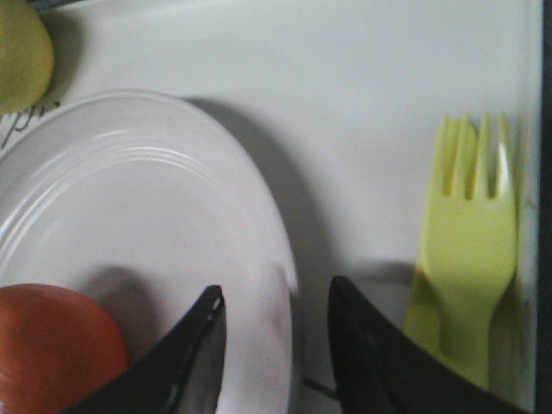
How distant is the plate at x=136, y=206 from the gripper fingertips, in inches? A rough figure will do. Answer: Roughly 4in.
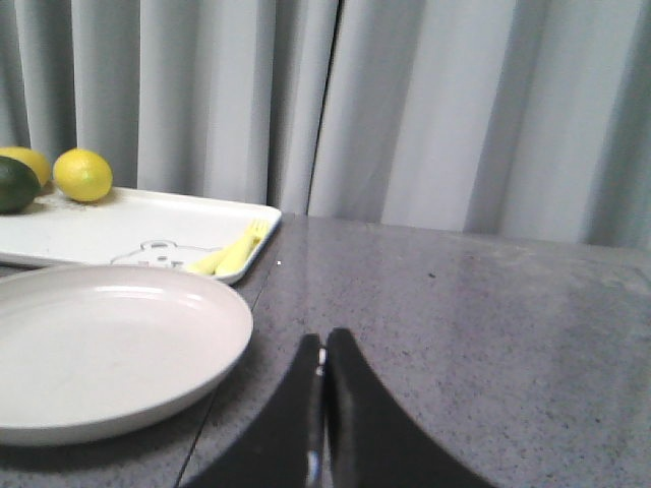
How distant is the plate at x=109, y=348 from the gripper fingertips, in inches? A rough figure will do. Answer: Roughly 10in.
